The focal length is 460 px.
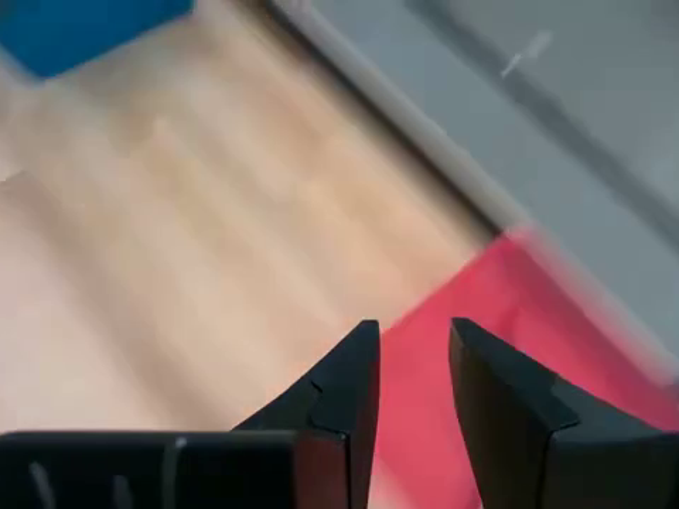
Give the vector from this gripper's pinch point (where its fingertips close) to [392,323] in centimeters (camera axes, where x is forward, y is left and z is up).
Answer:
(24.8, -2.3, -3.4)

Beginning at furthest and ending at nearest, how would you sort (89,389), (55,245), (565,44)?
(565,44) > (55,245) > (89,389)

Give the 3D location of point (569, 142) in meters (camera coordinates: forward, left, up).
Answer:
(1.309, -0.683, 0.334)

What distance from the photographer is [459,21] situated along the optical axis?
1436mm

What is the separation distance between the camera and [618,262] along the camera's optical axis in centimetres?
117.9

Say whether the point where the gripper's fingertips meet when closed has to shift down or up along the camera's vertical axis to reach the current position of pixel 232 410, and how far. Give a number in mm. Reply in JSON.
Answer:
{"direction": "down", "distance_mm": 89}

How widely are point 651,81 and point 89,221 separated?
66.86 inches

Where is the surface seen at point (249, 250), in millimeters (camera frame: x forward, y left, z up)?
(368, 70, 3)

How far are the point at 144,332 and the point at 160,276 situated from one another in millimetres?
43

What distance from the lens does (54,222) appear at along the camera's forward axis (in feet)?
1.19

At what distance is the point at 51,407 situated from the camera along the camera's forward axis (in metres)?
0.32

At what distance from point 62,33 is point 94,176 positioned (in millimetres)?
117

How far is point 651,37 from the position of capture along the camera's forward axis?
148.9 centimetres

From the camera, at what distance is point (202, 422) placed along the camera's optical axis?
0.32 m

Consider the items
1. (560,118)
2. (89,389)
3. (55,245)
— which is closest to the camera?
(89,389)

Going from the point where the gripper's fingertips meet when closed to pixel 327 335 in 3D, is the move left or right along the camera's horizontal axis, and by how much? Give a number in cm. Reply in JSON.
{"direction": "left", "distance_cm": 2.7}

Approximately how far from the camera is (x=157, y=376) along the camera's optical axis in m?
0.33

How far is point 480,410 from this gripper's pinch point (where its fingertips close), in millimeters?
29

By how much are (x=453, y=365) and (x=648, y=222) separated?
56.12 inches

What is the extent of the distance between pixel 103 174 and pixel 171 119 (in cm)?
7.3

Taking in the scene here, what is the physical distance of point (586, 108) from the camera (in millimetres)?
1361

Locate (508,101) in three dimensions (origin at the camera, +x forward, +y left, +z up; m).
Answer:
(1.346, -0.511, 0.463)

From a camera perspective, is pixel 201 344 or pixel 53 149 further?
pixel 53 149

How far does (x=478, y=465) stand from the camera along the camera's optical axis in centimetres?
8.2

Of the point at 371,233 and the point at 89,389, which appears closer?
the point at 89,389

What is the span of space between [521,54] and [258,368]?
1.45 meters

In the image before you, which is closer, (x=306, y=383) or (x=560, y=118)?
(x=306, y=383)
